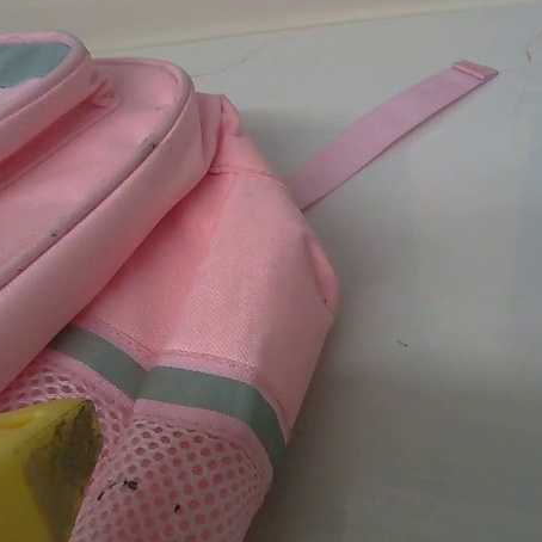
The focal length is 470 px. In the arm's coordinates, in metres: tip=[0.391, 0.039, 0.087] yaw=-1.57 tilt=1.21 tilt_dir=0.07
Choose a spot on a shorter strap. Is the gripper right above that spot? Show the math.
Shorter strap: pixel (385, 125)
Where the gripper would land: (374, 517)
Gap right in the image ≈ 0.021 m
Gap up in the image ≈ 0.204 m
Image right, in the arm's axes = (cos(yaw), sin(yaw)) = (cos(-1.57), sin(-1.57)) = (0.001, -1.000)
Image up, in the arm's axes = (-sin(yaw), cos(yaw)) = (1.000, 0.001)
Move = gap right * image right + gap up * image up = 0.021 * (0.001, -1.000) + 0.204 * (1.000, 0.001) = (0.204, -0.021) m
New position = tip + move = (0.391, 0.039) + (0.204, -0.021) = (0.595, 0.018) m
Distance to move = sqrt(0.204^2 + (-0.021)^2) = 0.205 m
Lined up (within 0.02 m)? 0.205 >= 0.02, so no
